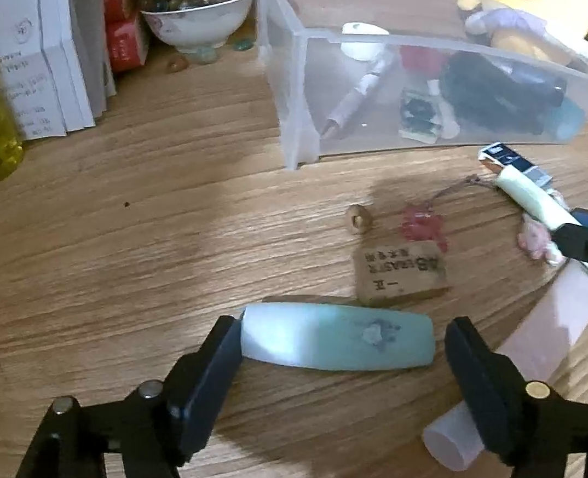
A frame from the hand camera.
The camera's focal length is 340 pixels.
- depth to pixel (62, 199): 16.8 cm
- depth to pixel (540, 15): 22.4 cm
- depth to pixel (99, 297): 13.5 cm
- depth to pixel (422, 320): 11.9 cm
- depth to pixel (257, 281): 14.2 cm
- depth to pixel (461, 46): 12.9 cm
